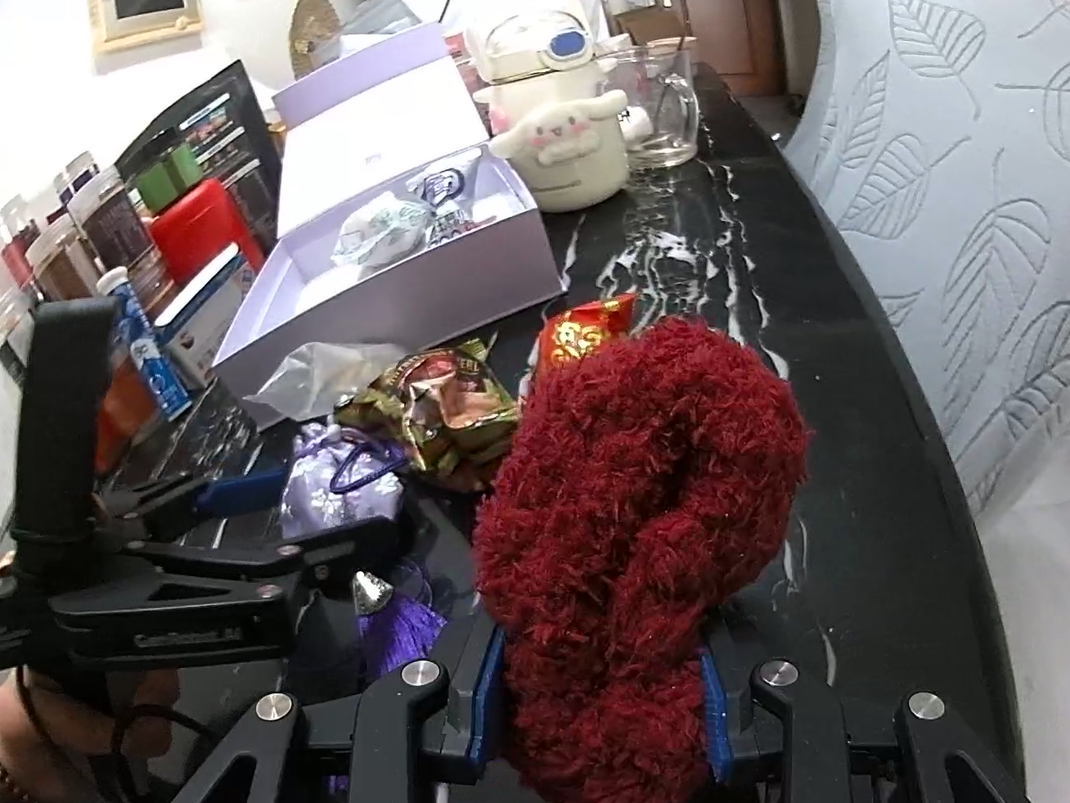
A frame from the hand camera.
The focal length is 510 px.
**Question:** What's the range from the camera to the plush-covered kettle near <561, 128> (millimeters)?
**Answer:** 294 mm

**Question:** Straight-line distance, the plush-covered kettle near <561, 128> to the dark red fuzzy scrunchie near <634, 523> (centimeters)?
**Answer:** 30.8 cm

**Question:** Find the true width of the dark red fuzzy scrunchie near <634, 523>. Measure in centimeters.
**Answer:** 5.1 cm

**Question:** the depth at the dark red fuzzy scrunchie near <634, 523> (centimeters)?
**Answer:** 8.7 cm

